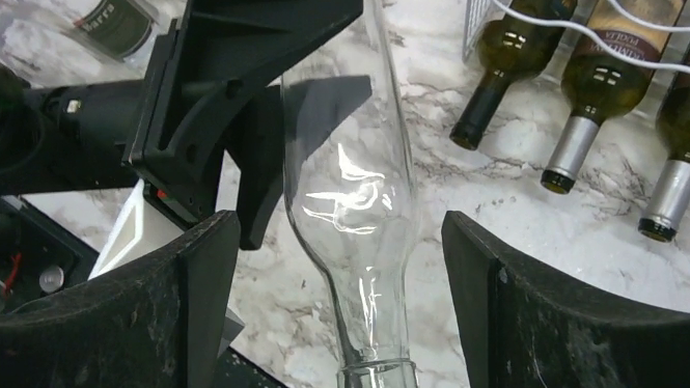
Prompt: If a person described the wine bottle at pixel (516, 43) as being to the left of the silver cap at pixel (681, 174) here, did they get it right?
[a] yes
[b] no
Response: a

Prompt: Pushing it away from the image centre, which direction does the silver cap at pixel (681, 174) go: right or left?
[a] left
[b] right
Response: b

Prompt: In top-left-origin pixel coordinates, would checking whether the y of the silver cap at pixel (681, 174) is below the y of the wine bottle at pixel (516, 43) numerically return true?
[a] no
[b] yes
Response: a

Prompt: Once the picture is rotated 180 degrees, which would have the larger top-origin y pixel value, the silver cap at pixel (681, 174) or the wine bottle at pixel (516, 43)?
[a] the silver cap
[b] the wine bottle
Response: b

